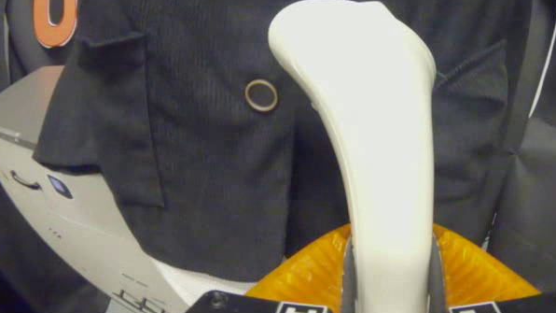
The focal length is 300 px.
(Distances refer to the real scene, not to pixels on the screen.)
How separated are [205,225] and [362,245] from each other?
166 millimetres

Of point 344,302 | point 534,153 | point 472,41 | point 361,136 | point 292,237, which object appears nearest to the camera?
point 344,302

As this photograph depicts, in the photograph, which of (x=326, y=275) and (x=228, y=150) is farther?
(x=228, y=150)

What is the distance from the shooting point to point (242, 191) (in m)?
0.229

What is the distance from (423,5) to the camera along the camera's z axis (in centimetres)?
15.4

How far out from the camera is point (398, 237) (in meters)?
0.108

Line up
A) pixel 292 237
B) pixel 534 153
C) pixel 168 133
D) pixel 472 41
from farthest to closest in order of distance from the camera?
pixel 534 153, pixel 292 237, pixel 168 133, pixel 472 41

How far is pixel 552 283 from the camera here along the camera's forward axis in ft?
1.836

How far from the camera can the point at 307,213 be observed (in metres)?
0.239

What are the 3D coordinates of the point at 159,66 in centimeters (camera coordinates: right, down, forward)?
(-9.0, -6.4, 19.4)

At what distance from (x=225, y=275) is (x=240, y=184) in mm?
115

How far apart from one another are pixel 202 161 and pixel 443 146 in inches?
7.07

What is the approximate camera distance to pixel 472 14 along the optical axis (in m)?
0.150

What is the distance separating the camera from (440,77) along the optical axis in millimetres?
173

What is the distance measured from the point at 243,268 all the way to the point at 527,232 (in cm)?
85.8

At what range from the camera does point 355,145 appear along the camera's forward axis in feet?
0.389

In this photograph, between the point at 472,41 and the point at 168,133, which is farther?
the point at 168,133

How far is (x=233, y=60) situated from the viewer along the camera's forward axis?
18.8cm

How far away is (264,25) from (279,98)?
0.055 m

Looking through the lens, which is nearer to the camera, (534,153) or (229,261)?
(229,261)

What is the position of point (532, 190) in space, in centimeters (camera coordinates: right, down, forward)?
(68.0, 14.5, 61.5)

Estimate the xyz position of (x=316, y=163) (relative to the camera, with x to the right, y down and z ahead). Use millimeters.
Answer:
(28, 5, 217)

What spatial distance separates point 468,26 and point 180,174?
24.8cm
